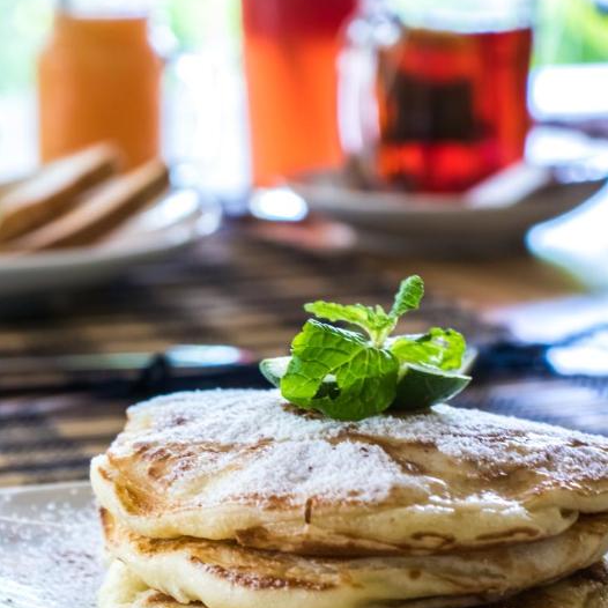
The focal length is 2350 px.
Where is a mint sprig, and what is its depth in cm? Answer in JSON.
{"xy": [369, 358], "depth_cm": 55.3}
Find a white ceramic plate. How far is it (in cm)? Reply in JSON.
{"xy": [439, 216], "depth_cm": 96.5}
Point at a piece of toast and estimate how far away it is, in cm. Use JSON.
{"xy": [98, 210], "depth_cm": 92.7}
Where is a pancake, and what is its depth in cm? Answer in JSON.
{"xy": [355, 476], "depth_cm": 52.2}
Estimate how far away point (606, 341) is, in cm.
82.9
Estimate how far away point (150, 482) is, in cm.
54.2
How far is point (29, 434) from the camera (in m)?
0.748
